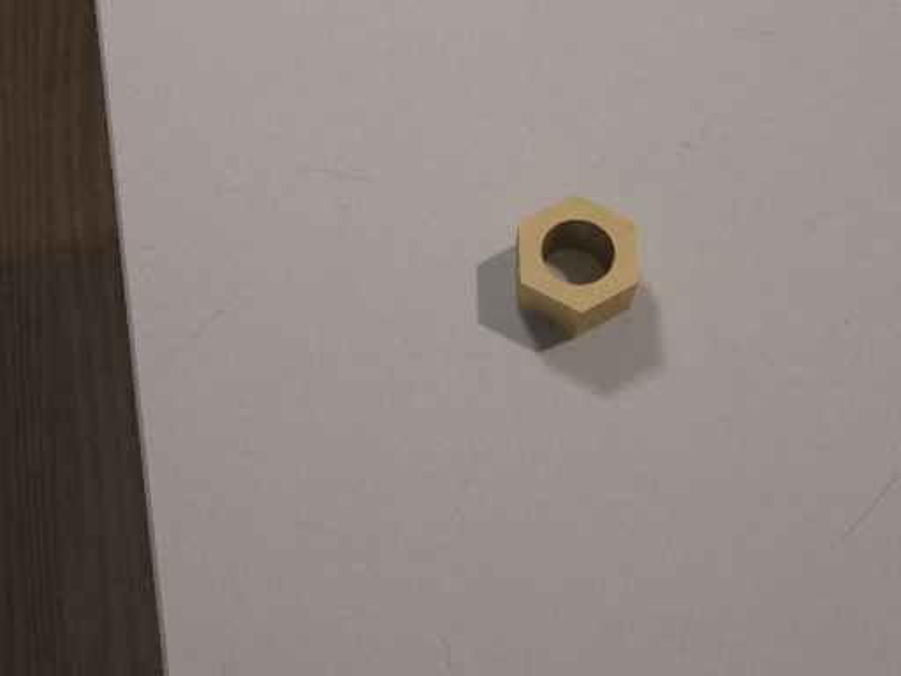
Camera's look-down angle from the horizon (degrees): 66 degrees
